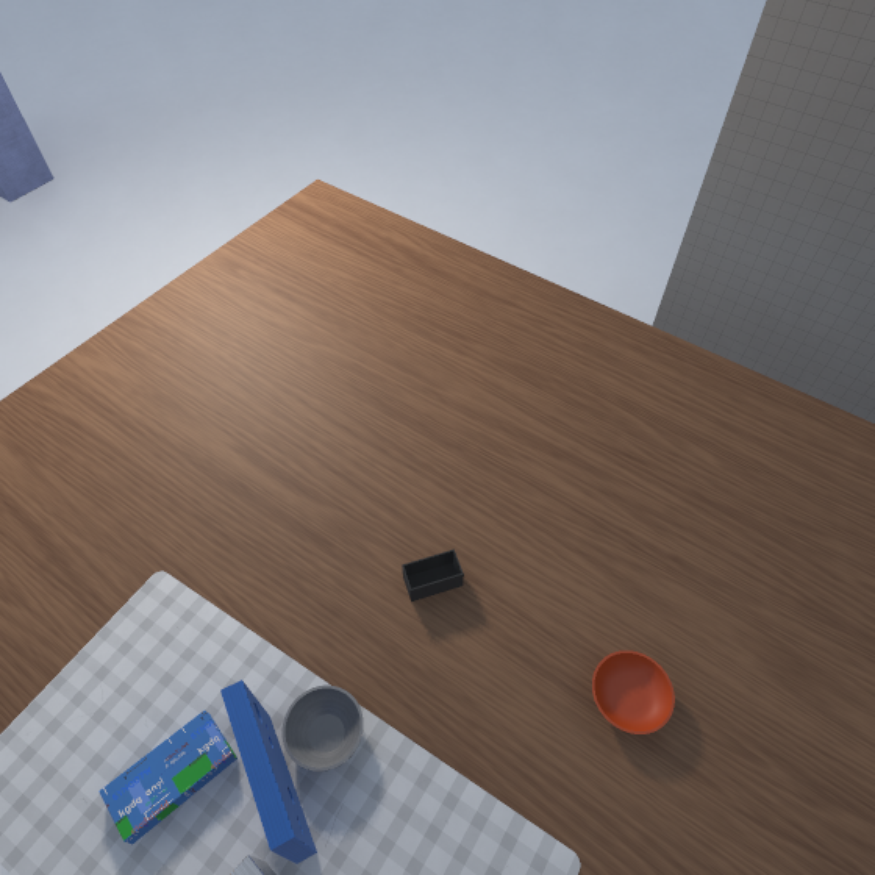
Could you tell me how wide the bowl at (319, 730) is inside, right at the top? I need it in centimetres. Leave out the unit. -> 8
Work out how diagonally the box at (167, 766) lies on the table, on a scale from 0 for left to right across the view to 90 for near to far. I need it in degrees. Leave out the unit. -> 41
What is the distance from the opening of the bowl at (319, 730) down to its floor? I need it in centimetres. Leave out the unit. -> 3
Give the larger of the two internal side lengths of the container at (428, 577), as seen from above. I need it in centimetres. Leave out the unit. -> 7
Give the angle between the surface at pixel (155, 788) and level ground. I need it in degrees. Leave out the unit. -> 0
